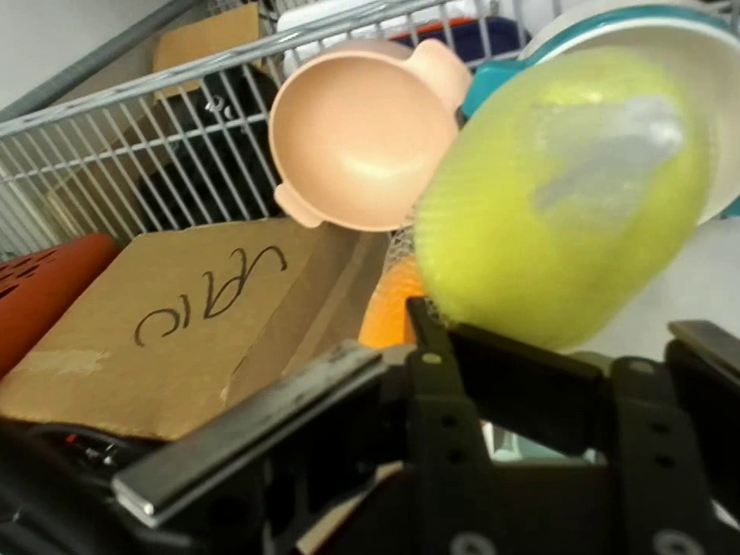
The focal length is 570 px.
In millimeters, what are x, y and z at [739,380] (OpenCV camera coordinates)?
(71, 20, 113)

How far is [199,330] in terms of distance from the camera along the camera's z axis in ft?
1.229

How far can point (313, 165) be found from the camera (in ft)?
1.259

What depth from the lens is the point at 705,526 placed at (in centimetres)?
7.4

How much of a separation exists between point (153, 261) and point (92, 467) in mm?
192

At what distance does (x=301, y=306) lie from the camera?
358mm

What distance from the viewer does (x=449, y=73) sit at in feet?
0.966

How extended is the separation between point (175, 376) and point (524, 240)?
0.876 feet

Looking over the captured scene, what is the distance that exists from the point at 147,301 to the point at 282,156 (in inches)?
6.43

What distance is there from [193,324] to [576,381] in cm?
31.0

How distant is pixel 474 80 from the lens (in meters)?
0.291

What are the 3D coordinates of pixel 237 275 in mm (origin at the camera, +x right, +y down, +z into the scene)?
(-99, -2, 414)

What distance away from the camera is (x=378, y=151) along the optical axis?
389 mm

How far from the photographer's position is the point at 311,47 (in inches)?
14.55

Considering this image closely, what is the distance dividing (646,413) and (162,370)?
314 millimetres

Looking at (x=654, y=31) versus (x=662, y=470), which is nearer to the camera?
(x=662, y=470)

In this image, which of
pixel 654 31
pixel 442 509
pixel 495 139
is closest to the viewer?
pixel 442 509

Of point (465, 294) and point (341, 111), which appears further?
point (341, 111)

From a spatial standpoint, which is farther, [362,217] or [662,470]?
[362,217]

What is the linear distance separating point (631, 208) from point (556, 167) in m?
0.020

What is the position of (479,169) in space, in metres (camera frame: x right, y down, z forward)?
(0.028, -0.028, 0.148)

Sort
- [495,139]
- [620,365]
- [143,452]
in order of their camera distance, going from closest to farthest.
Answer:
[620,365] < [495,139] < [143,452]

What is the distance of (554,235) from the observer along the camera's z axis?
0.458 ft
